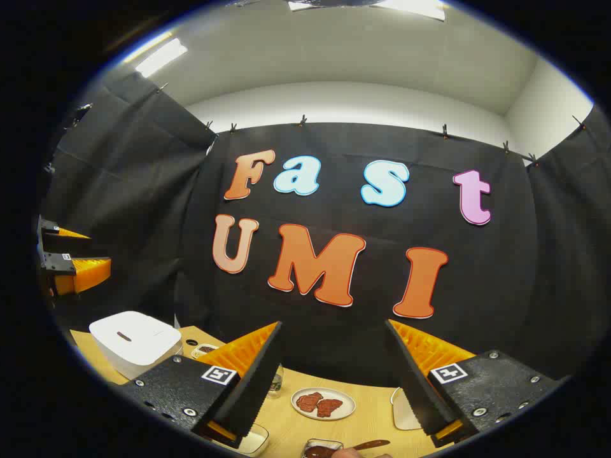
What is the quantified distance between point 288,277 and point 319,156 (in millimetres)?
622

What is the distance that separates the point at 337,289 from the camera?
0.714 metres

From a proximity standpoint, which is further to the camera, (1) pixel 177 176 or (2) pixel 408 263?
(1) pixel 177 176

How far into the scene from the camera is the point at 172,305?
988 millimetres

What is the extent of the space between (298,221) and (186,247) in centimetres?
71.2

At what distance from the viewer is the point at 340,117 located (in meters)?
1.225

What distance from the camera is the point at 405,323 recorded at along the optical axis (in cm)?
59.9

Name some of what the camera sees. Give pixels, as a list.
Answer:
- rice cooker (136,340)
- white plate (323,403)
- brown spoon (370,445)
- small clear container (320,450)

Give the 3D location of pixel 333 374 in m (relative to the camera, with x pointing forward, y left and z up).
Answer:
(0.619, -0.087, -0.669)

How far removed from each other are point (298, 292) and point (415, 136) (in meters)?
0.969

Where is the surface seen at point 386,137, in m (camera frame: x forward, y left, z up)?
(0.820, -0.367, 0.495)

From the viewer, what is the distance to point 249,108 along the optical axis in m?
1.370

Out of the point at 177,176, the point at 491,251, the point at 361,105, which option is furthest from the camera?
the point at 361,105

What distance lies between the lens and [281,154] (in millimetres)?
974

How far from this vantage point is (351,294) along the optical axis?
698 millimetres

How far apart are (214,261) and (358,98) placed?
1579 mm

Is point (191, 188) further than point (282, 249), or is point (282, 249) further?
point (191, 188)

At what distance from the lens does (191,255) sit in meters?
1.010
